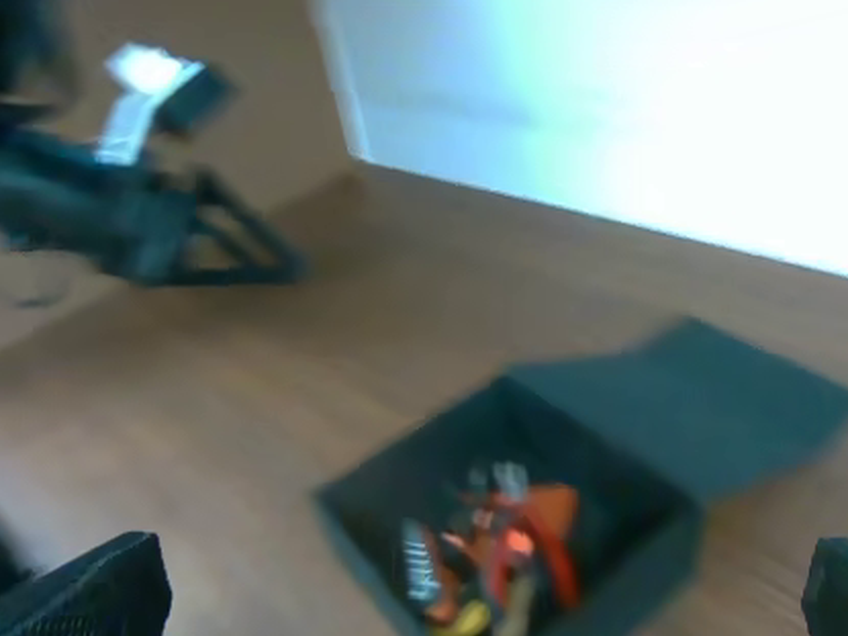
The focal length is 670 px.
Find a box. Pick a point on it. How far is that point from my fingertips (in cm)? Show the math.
Where the fingertips would meet: pixel (483, 570), depth ≈ 9.5 cm
Box: pixel (661, 424), depth ≈ 49.5 cm
Forward = object depth - fingertip depth = 49.5 - 9.5 = 40.0 cm
Right of the fingertips ≈ 13.2 cm
Down from the fingertips ≈ 3.8 cm
Total distance = sqrt(forward^2 + right^2 + down^2) = sqrt(40.0^2 + 13.2^2 + 3.8^2) = 42.3 cm
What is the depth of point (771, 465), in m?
0.513
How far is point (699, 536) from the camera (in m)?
0.459
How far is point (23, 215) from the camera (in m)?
0.329
